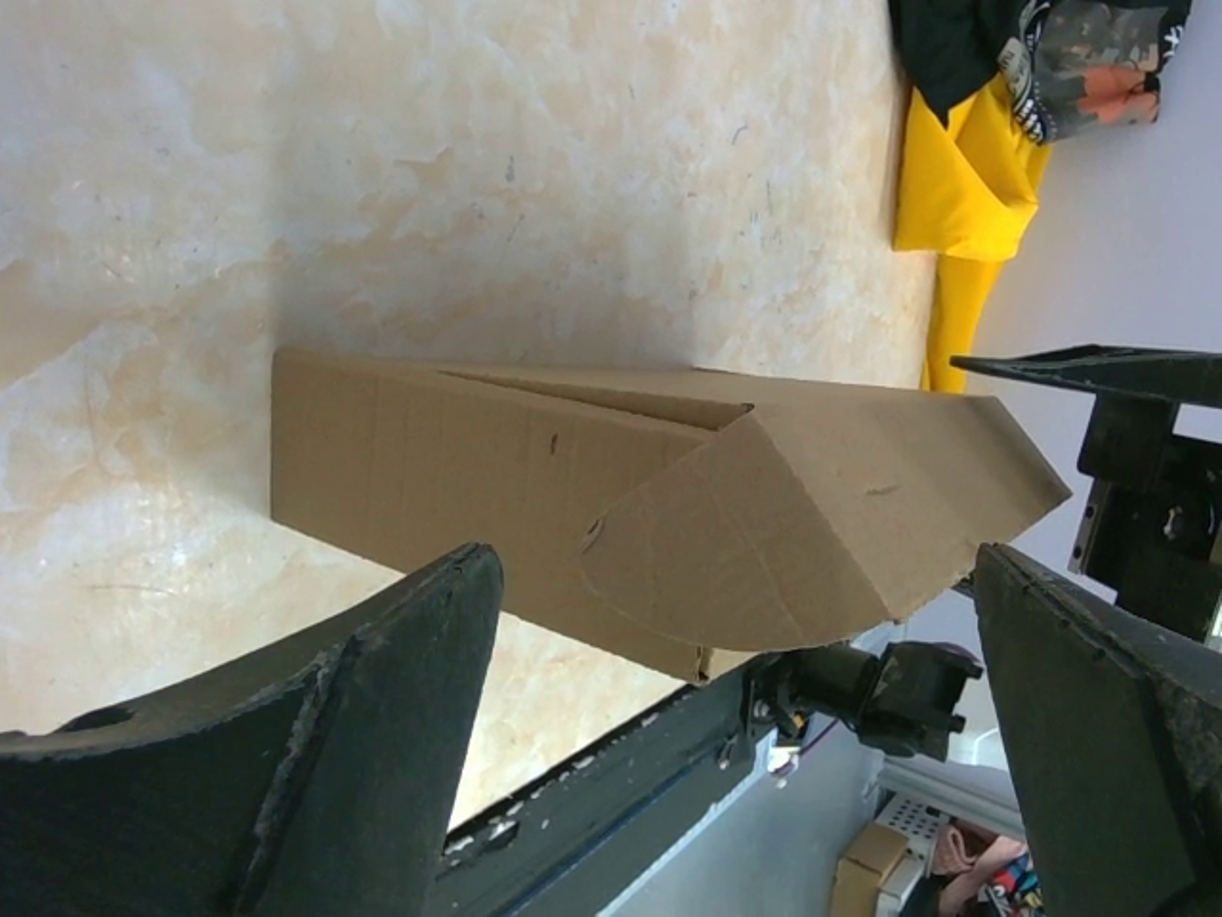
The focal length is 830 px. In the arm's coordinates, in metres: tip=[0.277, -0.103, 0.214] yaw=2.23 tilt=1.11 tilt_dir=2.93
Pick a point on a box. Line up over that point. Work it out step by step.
Box: at (730, 516)
Where the gripper would land: (188, 426)
Error right in the picture ≈ 0.032 m
Error up in the picture ≈ -0.005 m
Picture right, in the arm's axes = (cos(yaw), sin(yaw)) = (cos(2.23), sin(2.23)) = (-0.612, 0.790)
Picture up, in the arm's axes = (-sin(yaw), cos(yaw)) = (-0.790, -0.612)
Move = error right × picture right + error up × picture up = 0.032 × (-0.612, 0.790) + (-0.005) × (-0.790, -0.612) = (-0.016, 0.028) m
Target = tip + move = (0.277, -0.103) + (-0.016, 0.028) = (0.261, -0.075) m
Length of the move = √((-0.016)² + 0.028²) = 0.032 m
Already lined up (within 0.02 m)? 0.032 ≥ 0.02, so no
